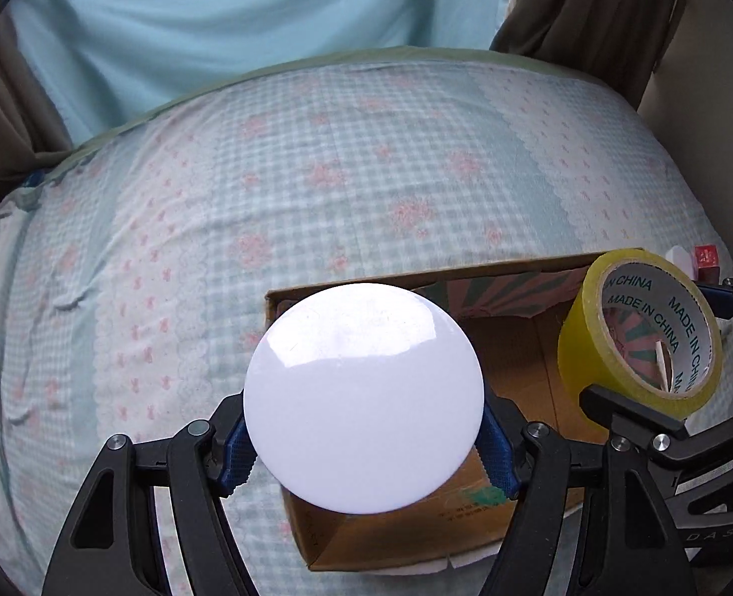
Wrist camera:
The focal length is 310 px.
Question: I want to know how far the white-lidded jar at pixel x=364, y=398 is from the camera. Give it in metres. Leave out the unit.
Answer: 0.074

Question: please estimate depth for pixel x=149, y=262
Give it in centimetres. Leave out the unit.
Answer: 29.1

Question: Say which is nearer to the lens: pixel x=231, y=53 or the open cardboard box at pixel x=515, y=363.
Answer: open cardboard box at pixel x=515, y=363

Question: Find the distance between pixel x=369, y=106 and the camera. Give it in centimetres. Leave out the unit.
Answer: 36.2

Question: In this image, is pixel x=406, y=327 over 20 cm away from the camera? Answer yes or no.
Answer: no

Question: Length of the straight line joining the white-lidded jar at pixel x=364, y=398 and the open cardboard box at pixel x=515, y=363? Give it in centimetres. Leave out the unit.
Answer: 21.9

